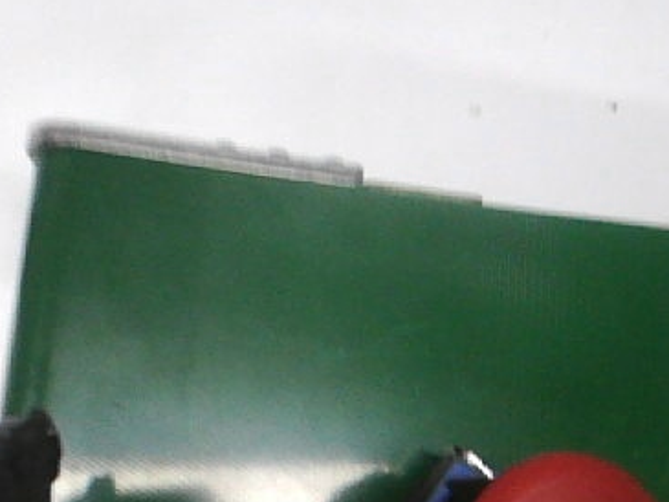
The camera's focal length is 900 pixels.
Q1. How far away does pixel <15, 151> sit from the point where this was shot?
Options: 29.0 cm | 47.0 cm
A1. 29.0 cm

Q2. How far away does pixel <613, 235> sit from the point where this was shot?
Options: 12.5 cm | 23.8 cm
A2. 23.8 cm

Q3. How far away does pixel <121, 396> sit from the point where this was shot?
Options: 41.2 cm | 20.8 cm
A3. 20.8 cm

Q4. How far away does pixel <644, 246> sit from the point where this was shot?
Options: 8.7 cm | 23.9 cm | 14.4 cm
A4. 23.9 cm

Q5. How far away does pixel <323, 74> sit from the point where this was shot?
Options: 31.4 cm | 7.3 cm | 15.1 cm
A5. 31.4 cm

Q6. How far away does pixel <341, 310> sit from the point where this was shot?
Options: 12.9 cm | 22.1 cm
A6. 22.1 cm

